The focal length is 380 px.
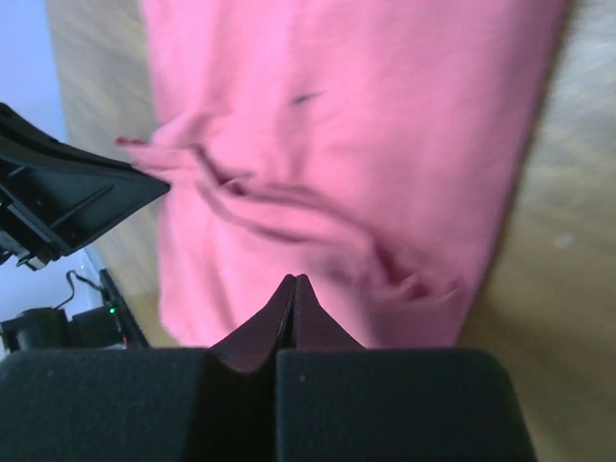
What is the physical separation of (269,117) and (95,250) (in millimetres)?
562

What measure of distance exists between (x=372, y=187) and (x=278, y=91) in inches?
2.41

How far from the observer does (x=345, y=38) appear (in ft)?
0.442

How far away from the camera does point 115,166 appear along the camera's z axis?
0.260 meters

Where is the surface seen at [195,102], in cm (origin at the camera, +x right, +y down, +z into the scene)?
(-6.6, -7.6, 22.0)

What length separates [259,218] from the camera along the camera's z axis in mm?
198

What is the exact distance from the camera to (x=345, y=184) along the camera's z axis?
155 millimetres

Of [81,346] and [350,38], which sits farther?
[81,346]

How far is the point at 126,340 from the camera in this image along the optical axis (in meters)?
0.552

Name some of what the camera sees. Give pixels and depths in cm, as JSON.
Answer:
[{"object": "t-shirt", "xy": [337, 87], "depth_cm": 14.4}]

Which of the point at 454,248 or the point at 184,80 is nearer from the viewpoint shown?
the point at 454,248

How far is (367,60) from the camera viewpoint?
0.427ft

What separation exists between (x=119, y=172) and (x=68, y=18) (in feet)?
0.977

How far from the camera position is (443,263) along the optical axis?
0.424ft

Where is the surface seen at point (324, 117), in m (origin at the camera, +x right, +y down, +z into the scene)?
(0.006, -0.047, 0.154)

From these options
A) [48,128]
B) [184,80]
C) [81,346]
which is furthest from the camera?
[48,128]

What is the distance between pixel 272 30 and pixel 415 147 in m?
0.086

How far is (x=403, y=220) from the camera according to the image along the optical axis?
0.138 metres
